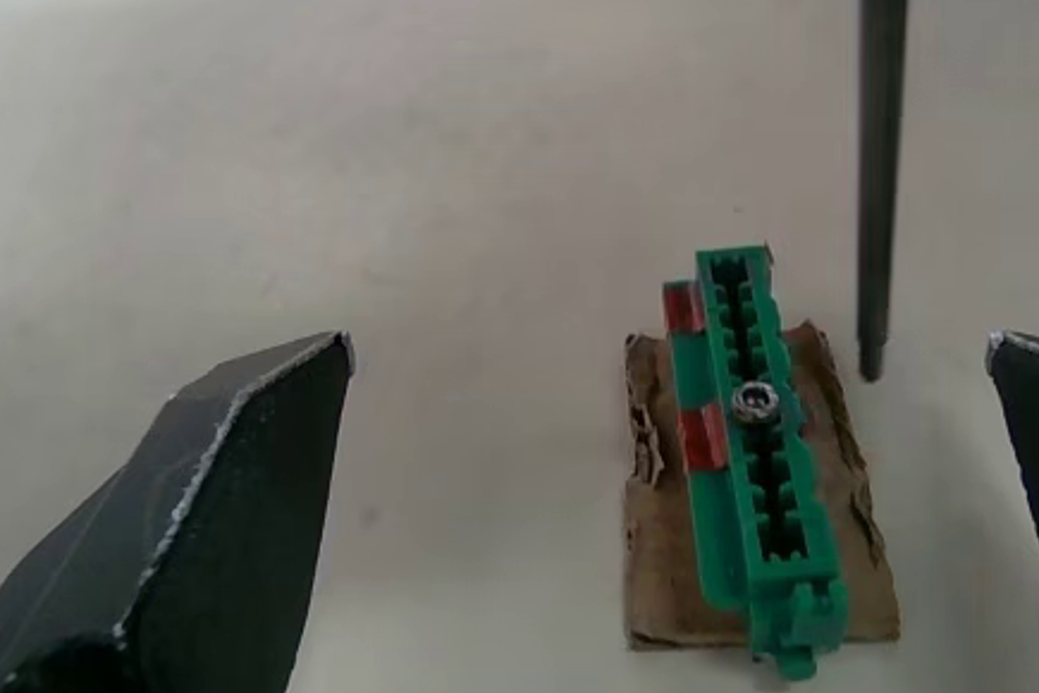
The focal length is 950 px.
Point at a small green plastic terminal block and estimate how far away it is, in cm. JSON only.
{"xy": [767, 548], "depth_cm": 9.5}
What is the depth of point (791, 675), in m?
0.094
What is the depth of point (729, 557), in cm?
9.7
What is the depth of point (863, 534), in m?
0.106
